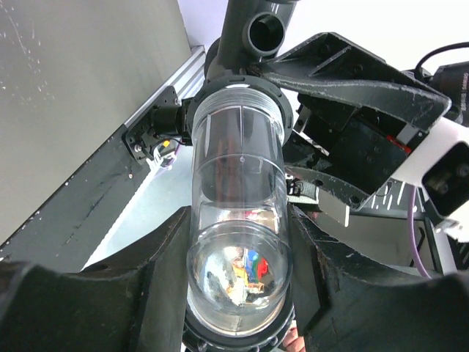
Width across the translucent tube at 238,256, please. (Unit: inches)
The translucent tube at 238,256 measures 1.6 inches across.
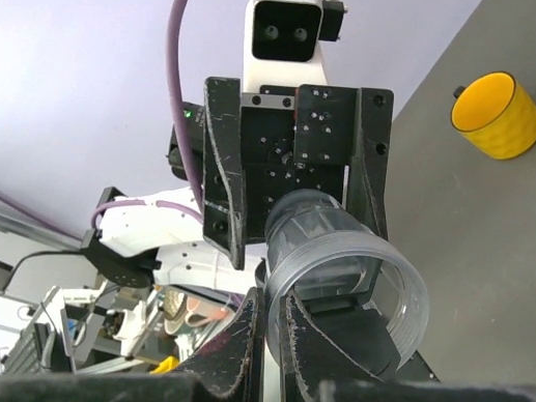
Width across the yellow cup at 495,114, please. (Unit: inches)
The yellow cup at 495,114 measures 4.6 inches across.
